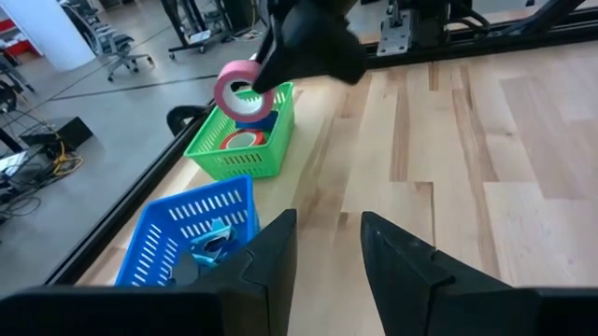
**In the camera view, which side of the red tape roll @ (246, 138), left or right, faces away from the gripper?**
left

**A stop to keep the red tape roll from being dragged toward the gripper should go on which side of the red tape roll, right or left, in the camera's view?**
right

